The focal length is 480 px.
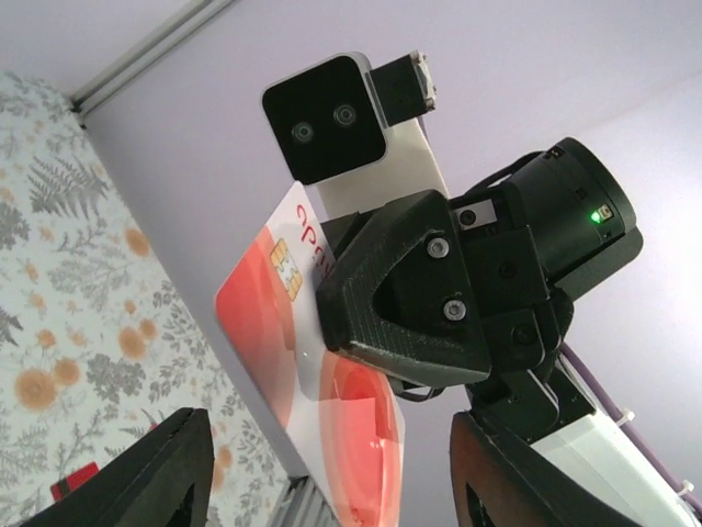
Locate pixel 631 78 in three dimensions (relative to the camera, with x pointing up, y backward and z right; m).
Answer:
(0.236, -0.621, 0.357)

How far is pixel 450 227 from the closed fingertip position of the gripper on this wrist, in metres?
0.089

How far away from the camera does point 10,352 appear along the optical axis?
42.6cm

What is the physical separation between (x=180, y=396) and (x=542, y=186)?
1.760 feet

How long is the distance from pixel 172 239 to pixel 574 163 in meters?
0.674

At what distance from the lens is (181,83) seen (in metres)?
0.722

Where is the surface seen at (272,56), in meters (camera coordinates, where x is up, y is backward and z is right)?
(0.306, -0.694, -0.117)

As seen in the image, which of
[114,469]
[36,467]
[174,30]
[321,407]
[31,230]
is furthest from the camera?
[174,30]

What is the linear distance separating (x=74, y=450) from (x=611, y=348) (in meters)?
0.682

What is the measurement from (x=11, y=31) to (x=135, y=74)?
0.195m

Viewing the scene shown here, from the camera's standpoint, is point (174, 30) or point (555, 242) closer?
point (555, 242)

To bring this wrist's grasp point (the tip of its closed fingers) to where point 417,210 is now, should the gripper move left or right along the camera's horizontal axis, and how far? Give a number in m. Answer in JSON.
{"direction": "right", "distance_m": 0.024}

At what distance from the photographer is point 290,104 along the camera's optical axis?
0.591 feet

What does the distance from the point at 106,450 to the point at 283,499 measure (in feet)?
1.053

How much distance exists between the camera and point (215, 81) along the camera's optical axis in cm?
71.4

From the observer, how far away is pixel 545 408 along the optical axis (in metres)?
0.260

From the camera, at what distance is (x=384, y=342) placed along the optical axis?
0.116 meters

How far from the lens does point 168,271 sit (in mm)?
720

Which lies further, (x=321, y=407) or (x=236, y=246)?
(x=236, y=246)

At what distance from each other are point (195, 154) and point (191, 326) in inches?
10.64

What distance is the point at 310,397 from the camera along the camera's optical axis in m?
0.096

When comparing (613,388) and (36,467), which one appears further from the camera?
(613,388)

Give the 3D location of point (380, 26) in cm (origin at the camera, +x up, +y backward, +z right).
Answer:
(33.0, -66.3, 4.0)

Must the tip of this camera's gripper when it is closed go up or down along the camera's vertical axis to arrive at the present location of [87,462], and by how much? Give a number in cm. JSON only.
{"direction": "down", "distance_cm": 15.9}

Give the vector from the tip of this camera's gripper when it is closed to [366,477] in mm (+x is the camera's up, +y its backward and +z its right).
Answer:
(-16, -16, 7)

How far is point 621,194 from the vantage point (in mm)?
224

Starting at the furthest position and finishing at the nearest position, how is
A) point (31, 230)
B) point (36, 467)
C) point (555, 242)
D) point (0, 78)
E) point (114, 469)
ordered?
point (0, 78), point (31, 230), point (36, 467), point (555, 242), point (114, 469)
